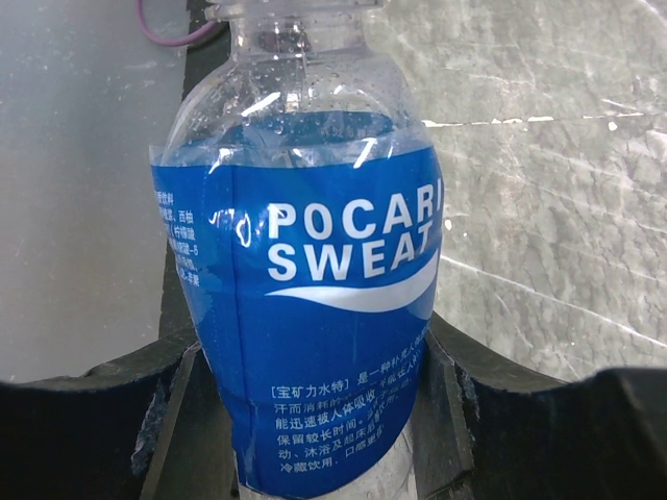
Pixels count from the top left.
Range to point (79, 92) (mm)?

435 mm

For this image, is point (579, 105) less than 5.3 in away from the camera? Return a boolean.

false

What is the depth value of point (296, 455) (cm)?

7.9 cm

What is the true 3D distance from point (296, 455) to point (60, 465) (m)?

0.040 m

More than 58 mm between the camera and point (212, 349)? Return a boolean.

true

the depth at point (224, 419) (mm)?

102 mm

